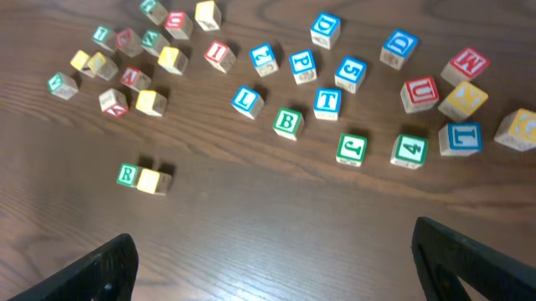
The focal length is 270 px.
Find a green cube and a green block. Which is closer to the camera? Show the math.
Green cube: at (410, 149), depth ≈ 30.0 cm
Green block: at (129, 172), depth ≈ 39.2 cm
Depths: 30.0 < 39.2
Closer to the camera: green cube
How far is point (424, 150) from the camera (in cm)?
29.7
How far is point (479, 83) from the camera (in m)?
0.325
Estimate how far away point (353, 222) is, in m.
0.327
